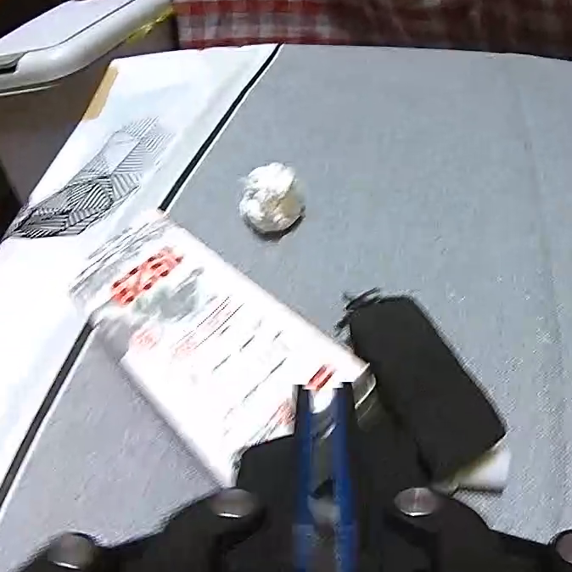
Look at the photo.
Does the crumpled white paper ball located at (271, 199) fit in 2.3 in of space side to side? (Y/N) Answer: Y
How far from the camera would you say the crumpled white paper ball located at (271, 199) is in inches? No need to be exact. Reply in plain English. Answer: 9 in or so.
